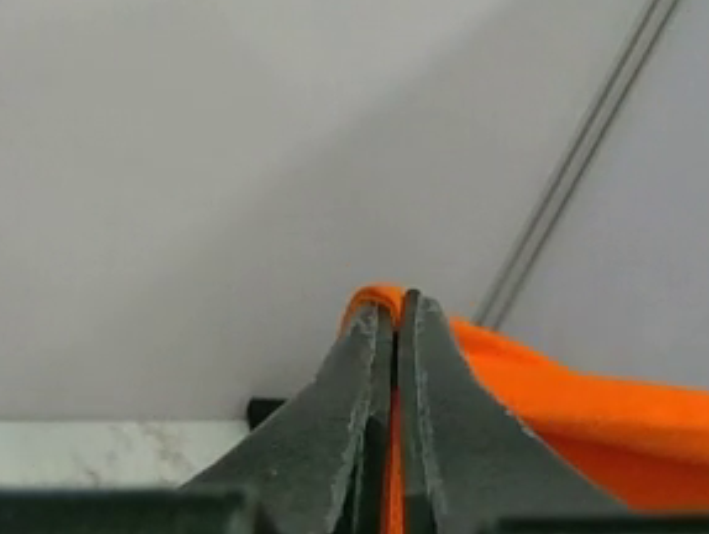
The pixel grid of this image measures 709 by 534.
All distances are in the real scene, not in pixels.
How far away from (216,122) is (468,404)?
2.891 ft

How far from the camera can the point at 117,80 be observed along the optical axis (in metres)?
0.88

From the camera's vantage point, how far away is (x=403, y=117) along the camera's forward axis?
105.5cm

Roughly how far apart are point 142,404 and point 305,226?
27.6 cm

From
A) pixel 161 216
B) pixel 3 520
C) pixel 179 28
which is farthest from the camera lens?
pixel 161 216

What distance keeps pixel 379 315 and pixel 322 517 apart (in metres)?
0.06

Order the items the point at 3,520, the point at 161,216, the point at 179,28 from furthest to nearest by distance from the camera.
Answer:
1. the point at 161,216
2. the point at 179,28
3. the point at 3,520

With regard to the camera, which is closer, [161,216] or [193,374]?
[161,216]

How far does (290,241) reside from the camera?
108.4 cm

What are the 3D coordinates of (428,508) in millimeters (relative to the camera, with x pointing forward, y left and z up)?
(72, -5, -18)

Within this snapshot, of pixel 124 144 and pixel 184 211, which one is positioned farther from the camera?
pixel 184 211

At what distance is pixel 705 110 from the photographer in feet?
3.50

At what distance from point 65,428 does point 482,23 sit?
2.060 ft

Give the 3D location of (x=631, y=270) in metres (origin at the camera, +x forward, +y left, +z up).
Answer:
(1.127, -0.326, -0.004)

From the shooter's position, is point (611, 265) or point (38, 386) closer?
point (38, 386)

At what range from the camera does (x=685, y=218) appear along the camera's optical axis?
1075 mm

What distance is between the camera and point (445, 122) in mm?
1088

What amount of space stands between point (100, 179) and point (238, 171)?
0.14 meters

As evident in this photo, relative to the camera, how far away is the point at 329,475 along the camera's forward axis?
81mm

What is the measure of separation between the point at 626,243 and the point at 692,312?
0.12 m

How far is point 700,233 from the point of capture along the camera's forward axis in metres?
1.05

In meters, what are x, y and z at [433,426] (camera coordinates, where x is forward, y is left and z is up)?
(0.092, -0.008, -0.015)

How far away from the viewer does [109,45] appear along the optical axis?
0.86m
